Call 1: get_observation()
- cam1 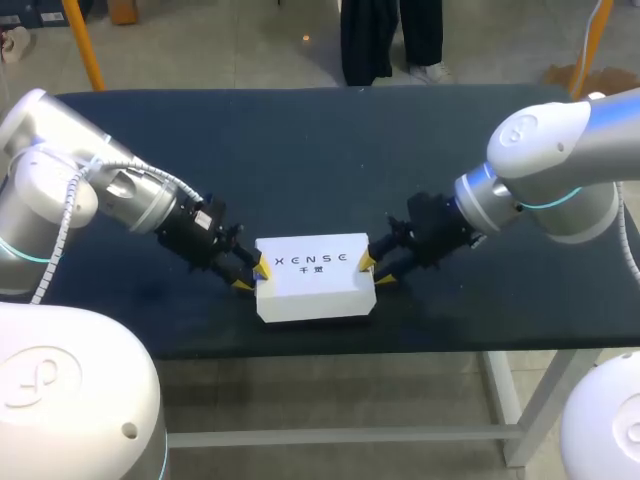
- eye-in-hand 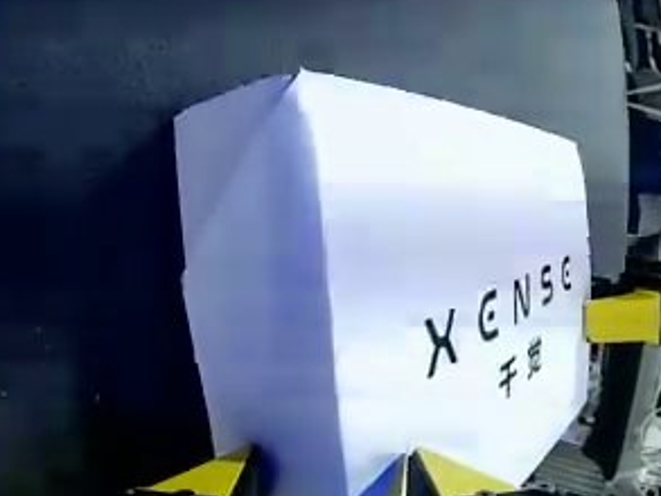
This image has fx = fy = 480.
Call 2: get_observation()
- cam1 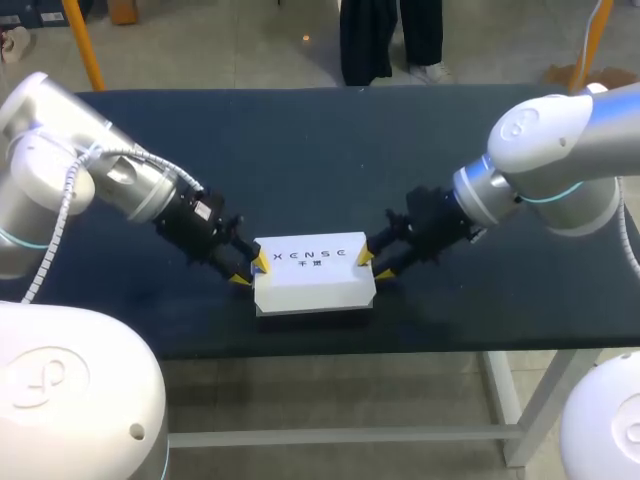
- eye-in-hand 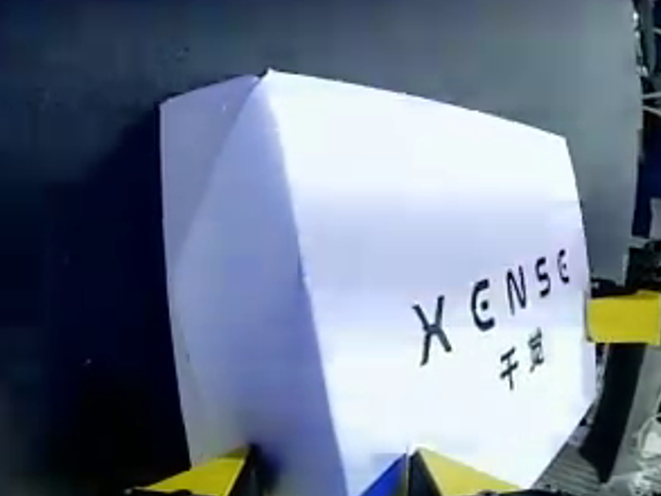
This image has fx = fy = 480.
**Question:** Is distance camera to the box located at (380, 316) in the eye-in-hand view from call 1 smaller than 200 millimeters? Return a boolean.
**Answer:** true

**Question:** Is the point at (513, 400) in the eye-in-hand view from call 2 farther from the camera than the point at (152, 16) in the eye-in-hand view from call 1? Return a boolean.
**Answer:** true

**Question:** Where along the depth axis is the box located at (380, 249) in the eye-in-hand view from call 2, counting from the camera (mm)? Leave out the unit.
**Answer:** 101

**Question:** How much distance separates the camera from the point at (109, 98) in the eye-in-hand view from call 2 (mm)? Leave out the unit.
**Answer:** 108

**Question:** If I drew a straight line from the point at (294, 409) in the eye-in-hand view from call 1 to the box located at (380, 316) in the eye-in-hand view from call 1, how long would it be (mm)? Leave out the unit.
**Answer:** 28

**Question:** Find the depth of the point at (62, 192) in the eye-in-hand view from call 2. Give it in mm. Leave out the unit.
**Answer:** 103

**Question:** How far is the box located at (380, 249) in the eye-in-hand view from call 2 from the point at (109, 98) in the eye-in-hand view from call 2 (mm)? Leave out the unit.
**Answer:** 77

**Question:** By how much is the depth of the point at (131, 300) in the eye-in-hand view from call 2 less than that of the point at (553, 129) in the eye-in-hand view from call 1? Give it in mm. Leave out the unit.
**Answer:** 194

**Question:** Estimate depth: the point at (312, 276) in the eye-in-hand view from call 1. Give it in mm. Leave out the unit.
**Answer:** 92

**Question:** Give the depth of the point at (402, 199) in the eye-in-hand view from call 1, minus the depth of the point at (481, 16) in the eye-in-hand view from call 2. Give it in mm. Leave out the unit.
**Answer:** -120

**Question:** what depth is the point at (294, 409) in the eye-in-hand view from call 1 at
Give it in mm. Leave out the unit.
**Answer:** 100

